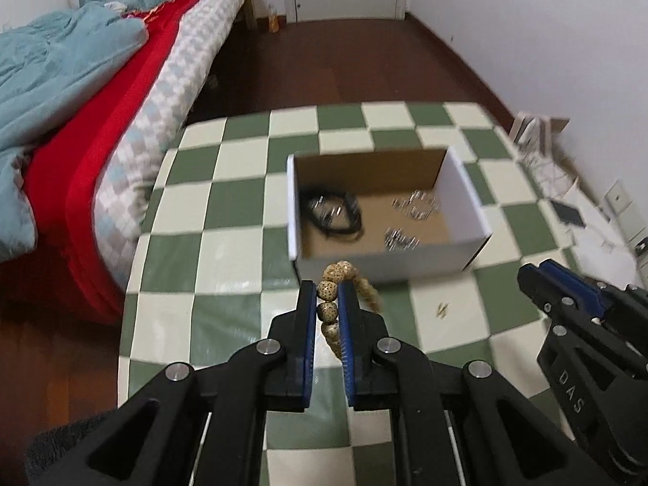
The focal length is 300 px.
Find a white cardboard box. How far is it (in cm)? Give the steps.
Pixel: (385, 172)
Edges: (385, 151), (391, 281)
Span in the image = sqrt((391 - 385)**2 + (281 - 151)**2) = 130 px
Physical span ~ 13.4 cm
Depth = focal length * physical span / span in the image = 300 * 13.4 / 130 = 30.9 cm
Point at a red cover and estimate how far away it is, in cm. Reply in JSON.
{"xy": [85, 152], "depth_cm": 36.1}
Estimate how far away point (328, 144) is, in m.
0.41
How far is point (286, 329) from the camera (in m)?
0.09
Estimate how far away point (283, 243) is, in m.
0.32
